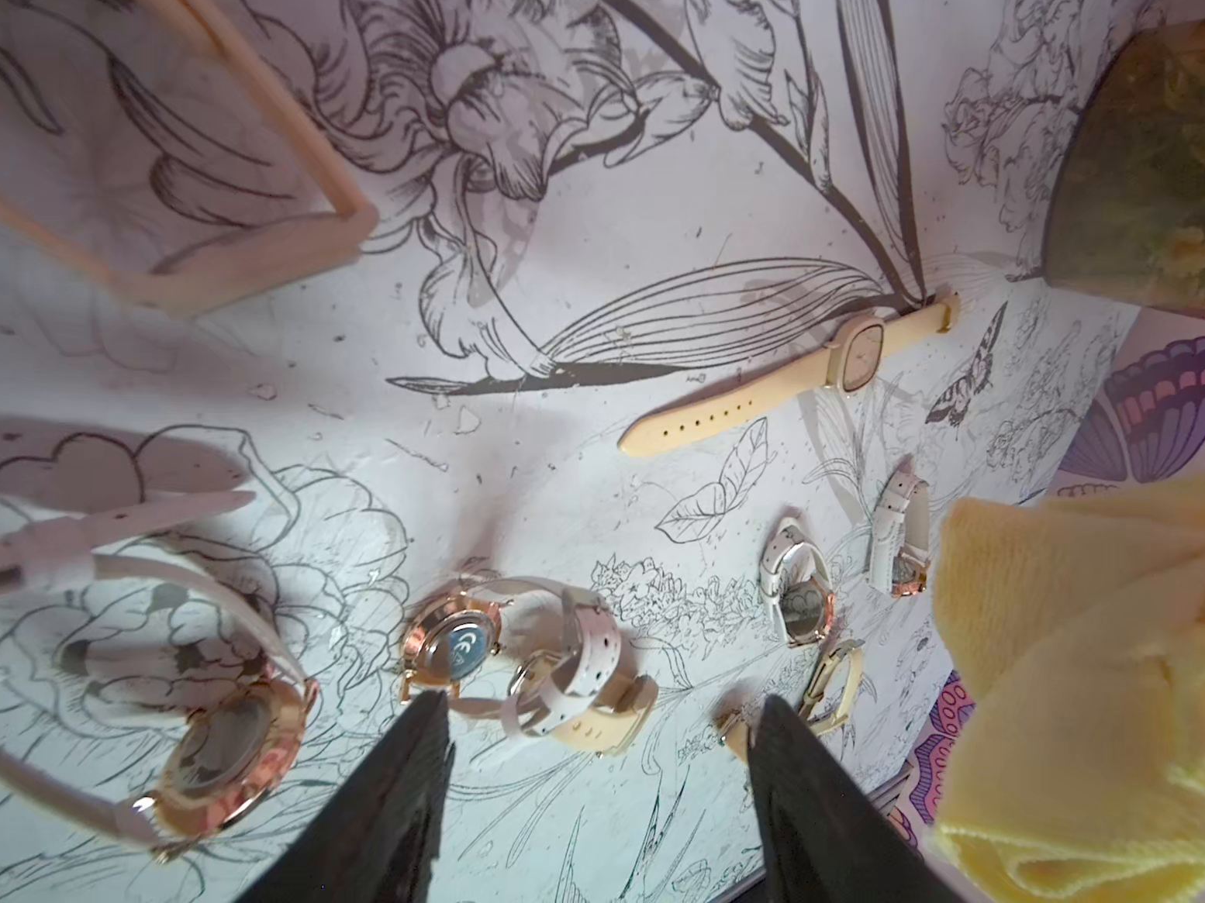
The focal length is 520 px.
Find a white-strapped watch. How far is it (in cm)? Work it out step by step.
Location: (234, 756)
Opposite edges: (51, 520), (164, 859)
Span in pixels = sqrt((164 - 51)^2 + (859 - 520)^2) = 357 px
Actual span ≈ 7.3 cm
Depth = focal length * actual span / span in pixels = 520 * 7.3 / 357 = 10.6 cm
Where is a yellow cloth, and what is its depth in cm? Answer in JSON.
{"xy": [1154, 623], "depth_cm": 12.0}
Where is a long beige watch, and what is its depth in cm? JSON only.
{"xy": [870, 339], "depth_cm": 24.0}
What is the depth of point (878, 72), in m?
0.19
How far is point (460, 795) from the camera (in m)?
0.20
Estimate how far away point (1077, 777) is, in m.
0.12
